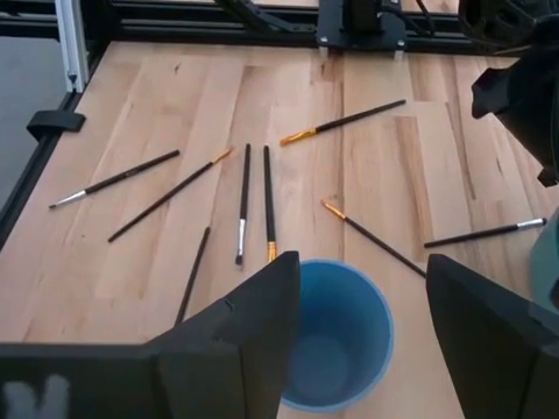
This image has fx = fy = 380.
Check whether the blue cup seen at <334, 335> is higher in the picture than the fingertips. no
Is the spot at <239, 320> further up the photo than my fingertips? no
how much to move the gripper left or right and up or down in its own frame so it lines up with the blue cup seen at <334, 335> left 1.0 cm, down 15.8 cm
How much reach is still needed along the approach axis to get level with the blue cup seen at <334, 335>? 17.0 cm
